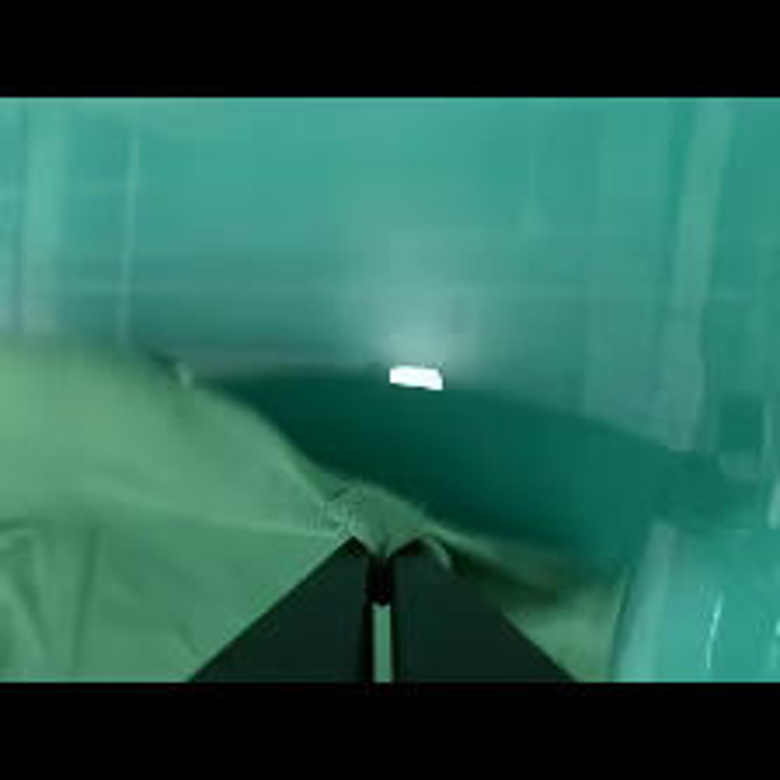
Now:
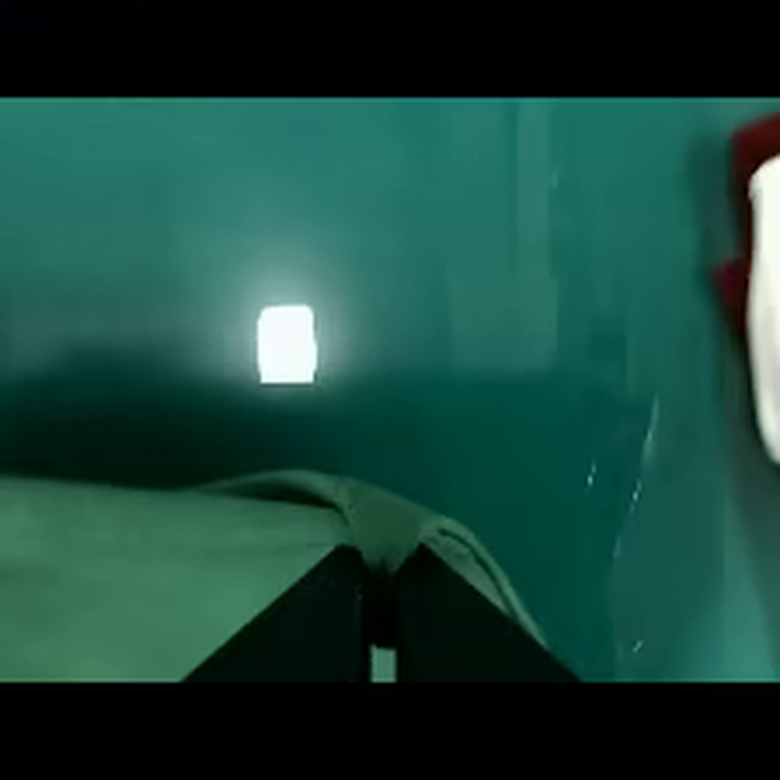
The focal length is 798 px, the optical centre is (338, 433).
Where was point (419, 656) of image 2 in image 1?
on the gripper
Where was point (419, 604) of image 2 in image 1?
on the gripper
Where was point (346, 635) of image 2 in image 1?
on the gripper
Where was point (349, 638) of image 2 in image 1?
on the gripper
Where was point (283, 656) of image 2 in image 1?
on the gripper
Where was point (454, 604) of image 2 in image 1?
on the gripper
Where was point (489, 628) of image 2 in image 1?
on the gripper
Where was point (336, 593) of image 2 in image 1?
on the gripper
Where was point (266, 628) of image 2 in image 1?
on the gripper
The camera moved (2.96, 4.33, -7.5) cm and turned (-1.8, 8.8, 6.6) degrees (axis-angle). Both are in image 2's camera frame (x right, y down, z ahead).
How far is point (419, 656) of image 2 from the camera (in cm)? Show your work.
Match in image 1: it moves with the camera, so can't triangulate
Depth by eye ≈ 11.8 cm
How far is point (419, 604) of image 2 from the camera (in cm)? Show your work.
Match in image 1: it moves with the camera, so can't triangulate
Depth by eye ≈ 13.4 cm
